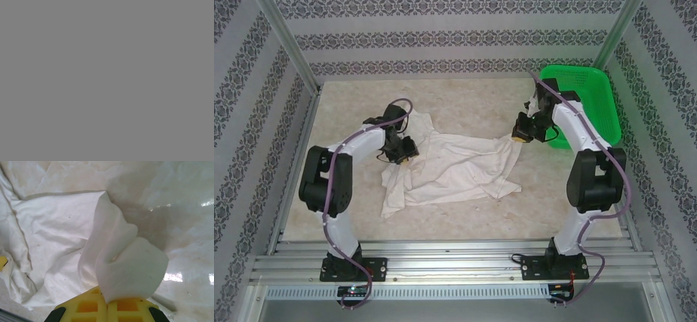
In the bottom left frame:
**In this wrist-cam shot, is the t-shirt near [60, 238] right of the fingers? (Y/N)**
N

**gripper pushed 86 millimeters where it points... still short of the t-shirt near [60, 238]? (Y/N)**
Y

